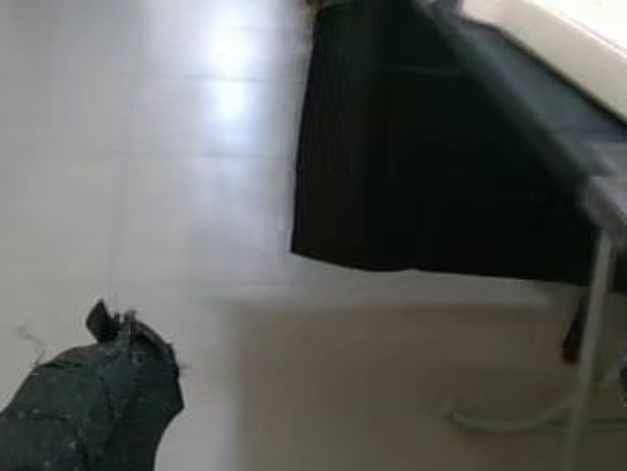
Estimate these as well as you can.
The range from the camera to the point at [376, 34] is 93.1 centimetres.
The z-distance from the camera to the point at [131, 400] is 8.6 centimetres.
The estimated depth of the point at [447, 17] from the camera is 67.1 centimetres.
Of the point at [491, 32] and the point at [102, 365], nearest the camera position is the point at [102, 365].
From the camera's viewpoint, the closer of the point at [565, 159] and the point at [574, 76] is the point at [565, 159].
